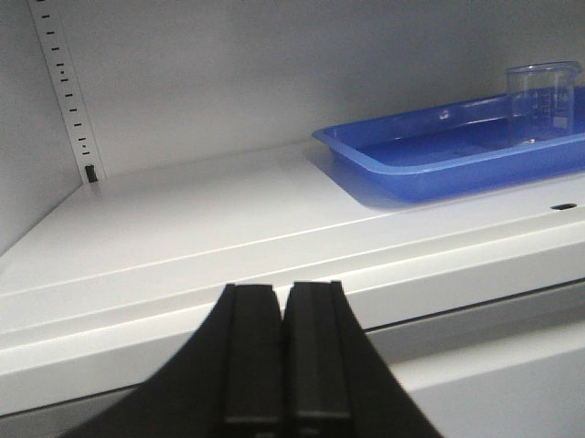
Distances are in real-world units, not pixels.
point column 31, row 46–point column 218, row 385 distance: 60 cm.
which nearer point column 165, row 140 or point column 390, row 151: Point column 390, row 151.
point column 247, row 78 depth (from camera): 63 cm.
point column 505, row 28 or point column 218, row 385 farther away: Point column 505, row 28.
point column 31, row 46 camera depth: 55 cm.
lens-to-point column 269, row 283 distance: 26 cm.
